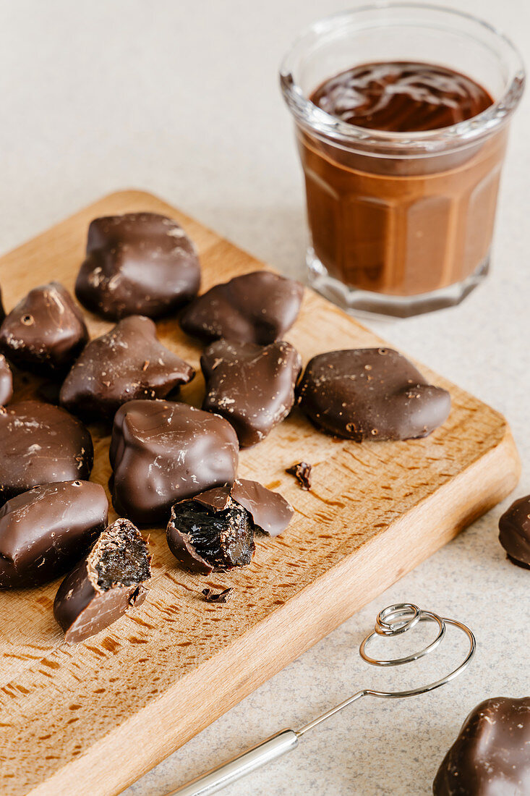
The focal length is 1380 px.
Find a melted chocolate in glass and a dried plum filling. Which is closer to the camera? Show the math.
Melted chocolate in glass: at (401, 96), depth ≈ 48.8 cm
Dried plum filling: at (218, 532), depth ≈ 41.0 cm
Comparison: 41.0 < 48.8
Answer: dried plum filling
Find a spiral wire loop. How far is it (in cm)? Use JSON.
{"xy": [395, 628], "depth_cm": 41.6}
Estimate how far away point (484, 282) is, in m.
0.536
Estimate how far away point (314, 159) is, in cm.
48.4
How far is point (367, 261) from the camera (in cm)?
49.6
